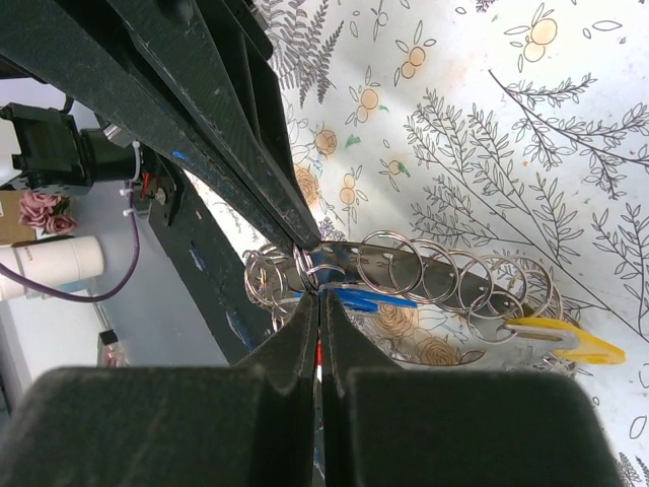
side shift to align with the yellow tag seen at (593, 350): 11.1 centimetres right.
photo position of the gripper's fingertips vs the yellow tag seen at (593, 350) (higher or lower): Higher.
